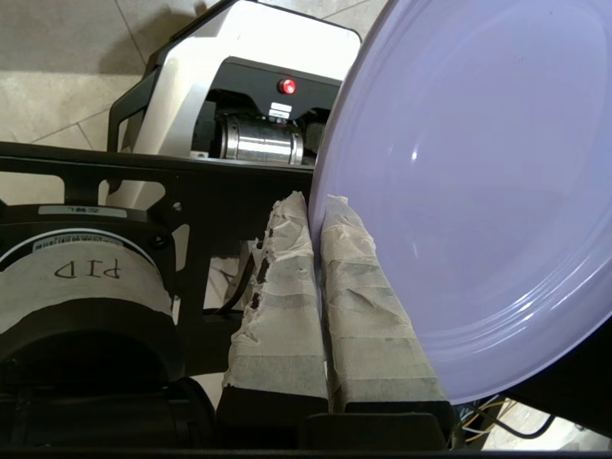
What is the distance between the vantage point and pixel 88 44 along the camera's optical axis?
78.3cm

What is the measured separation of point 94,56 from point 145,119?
0.838ft

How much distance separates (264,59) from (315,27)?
109 mm

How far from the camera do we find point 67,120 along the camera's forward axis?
82.2cm

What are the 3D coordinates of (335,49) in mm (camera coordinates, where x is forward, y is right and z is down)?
(754, 51, -325)

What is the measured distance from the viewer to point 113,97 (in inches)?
33.22

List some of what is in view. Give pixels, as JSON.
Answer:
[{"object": "plate", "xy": [500, 185]}]

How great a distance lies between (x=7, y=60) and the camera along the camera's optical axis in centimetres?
73.2

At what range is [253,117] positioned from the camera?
2.566 feet

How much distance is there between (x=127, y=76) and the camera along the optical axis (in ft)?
2.757

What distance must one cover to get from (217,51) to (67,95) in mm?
363

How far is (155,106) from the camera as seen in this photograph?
2.201ft

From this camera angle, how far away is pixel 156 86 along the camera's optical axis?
66.3 centimetres

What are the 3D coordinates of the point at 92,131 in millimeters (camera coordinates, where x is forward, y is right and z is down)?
(851, -455, -210)

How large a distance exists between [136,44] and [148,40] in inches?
1.08
